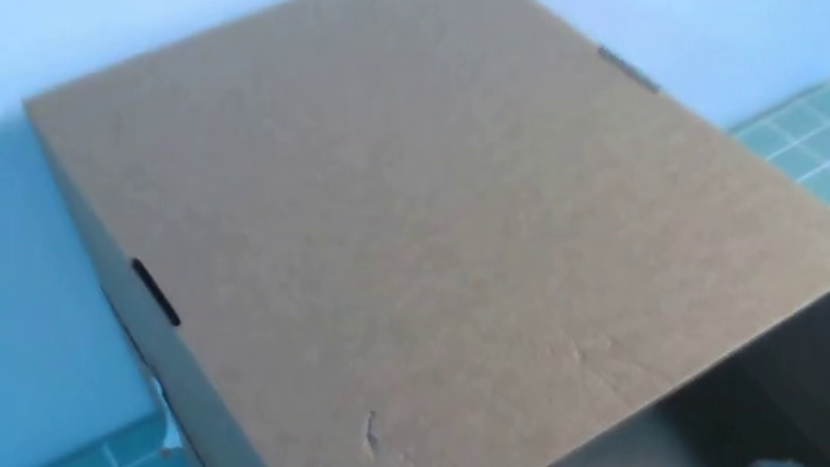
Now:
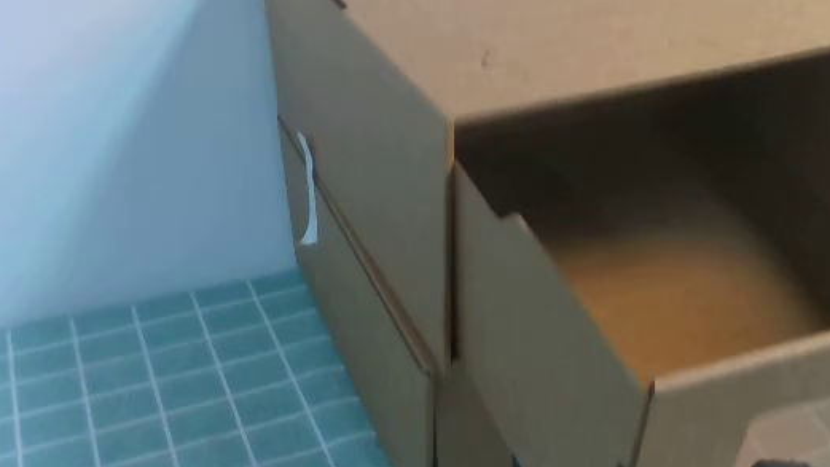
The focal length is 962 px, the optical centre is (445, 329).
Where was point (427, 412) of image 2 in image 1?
out of view
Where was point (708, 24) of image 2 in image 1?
[618, 303]
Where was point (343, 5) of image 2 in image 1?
[175, 320]
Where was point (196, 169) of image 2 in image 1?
[17, 363]
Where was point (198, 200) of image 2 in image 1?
[27, 389]
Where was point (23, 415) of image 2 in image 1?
out of view
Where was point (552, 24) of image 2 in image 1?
[436, 334]
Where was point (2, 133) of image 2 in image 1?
out of view
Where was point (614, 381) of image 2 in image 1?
out of view
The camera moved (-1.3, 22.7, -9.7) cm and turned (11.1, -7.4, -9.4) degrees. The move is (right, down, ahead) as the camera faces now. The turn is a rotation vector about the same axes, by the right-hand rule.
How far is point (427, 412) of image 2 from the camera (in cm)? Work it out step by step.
Match in image 1: out of view, so can't triangulate
Estimated depth ~ 50.7 cm
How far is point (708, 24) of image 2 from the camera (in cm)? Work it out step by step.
Match in image 1: (618, 303)
Lens distortion: small
Without the rotation = (618, 303) rotated by (-11.1, 7.4, 9.4) degrees = (740, 533)
Disparity in y = 533 - 24 = 509 px
Pixels from centre = 533 - 329 = 204 px
Depth = (focal length * move down - pixels from centre * move ahead) / disparity = (962 * 22.7 - 204 * (-9.7)) / 509 = (21837.4 - (-1978.8)) / 509 = 23816.2 / 509 = 46.8 cm
